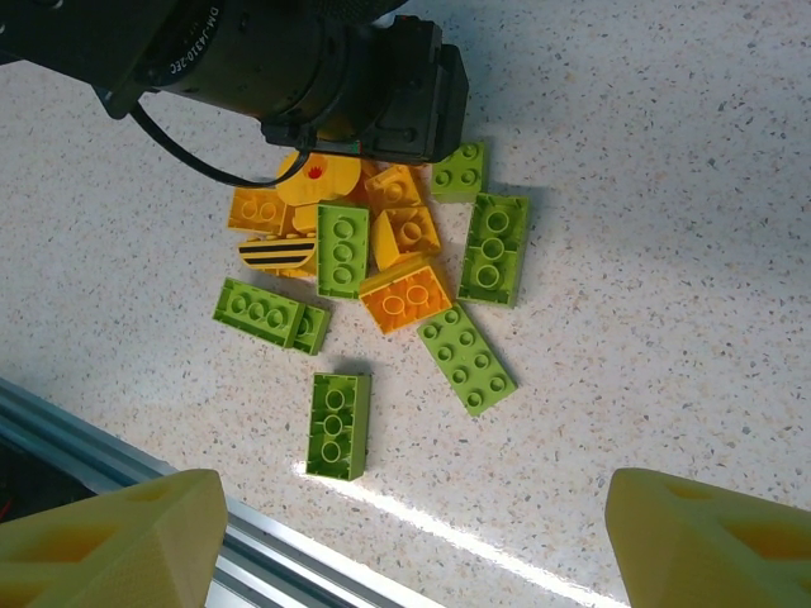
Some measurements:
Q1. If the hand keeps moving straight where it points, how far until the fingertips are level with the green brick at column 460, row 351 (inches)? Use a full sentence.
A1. For the fingertips to be even with the green brick at column 460, row 351, the arm must advance 7.4 inches.

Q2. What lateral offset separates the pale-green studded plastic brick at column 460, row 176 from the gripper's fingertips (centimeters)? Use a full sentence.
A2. The TCP must translate sideways to align with the pale-green studded plastic brick at column 460, row 176, by 2.9 centimeters right.

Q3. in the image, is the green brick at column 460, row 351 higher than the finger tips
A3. Yes.

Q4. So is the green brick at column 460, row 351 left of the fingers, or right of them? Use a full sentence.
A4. The green brick at column 460, row 351 lies to the gripper's right.

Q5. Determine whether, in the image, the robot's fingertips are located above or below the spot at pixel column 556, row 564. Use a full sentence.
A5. In the image, the robot's fingertips are above the spot at pixel column 556, row 564.

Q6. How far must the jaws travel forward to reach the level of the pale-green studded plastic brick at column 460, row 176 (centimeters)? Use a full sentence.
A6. Looking down the gripper's axis, the fingertips are behind the pale-green studded plastic brick at column 460, row 176 by 23.1 centimeters.

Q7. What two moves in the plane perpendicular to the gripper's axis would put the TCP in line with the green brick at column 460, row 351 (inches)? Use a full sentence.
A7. To line the gripper up with the green brick at column 460, row 351 in its own frame, it should move 1.2 inches right and 3.2 inches down.

